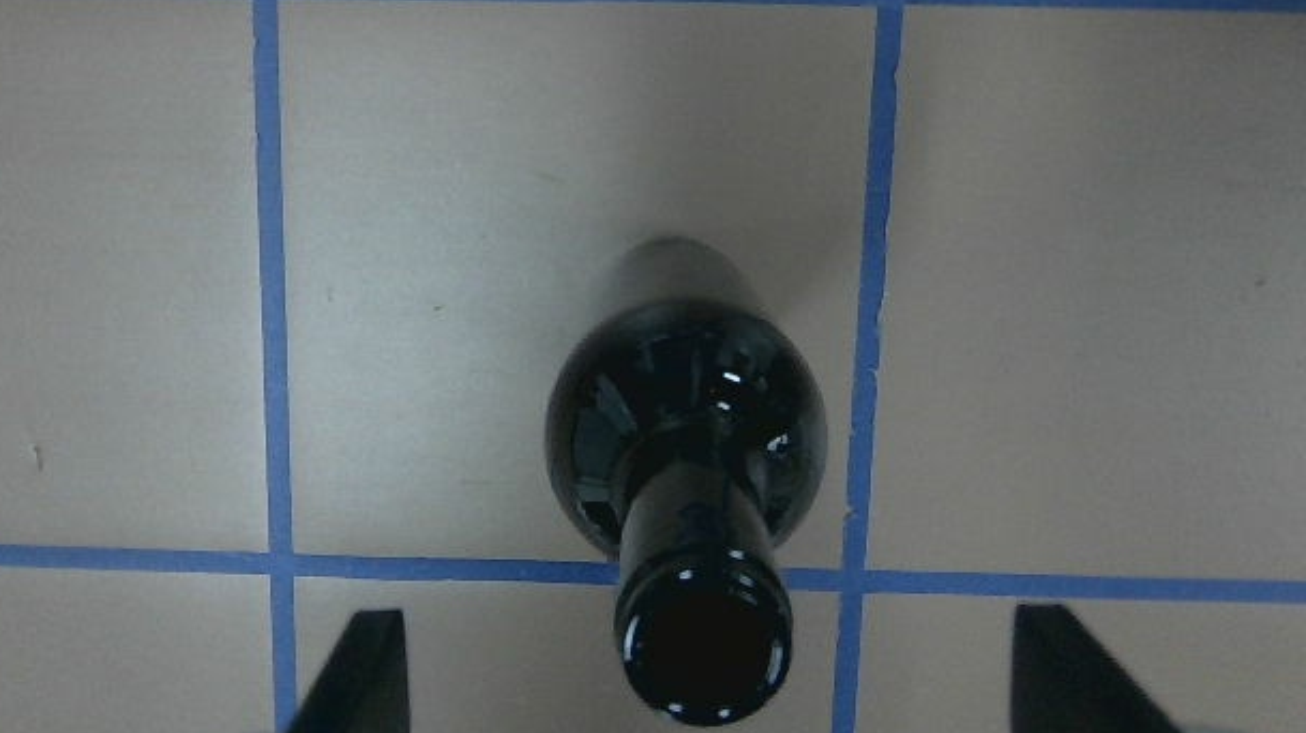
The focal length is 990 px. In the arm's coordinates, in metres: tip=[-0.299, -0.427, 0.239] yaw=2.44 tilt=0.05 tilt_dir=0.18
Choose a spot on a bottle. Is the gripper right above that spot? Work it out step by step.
Bottle: at (685, 410)
Where the gripper would land: (702, 629)
Gap right in the image: about -0.001 m
Gap up in the image: about 0.016 m
Image right, in the arm's axes = (cos(yaw), sin(yaw)) = (cos(2.44), sin(2.44)) = (-0.764, 0.645)
Image up, in the arm's axes = (-sin(yaw), cos(yaw)) = (-0.645, -0.764)
Move = gap right * image right + gap up * image up = -0.001 * (-0.764, 0.645) + 0.016 * (-0.645, -0.764) = (-0.010, -0.013) m
Target = tip + move = (-0.299, -0.427) + (-0.010, -0.013) = (-0.309, -0.440) m
Distance to move = sqrt((-0.010)^2 + (-0.013)^2) = 0.016 m
Lined up (within 0.02 m)? 0.016 < 0.02, so yes
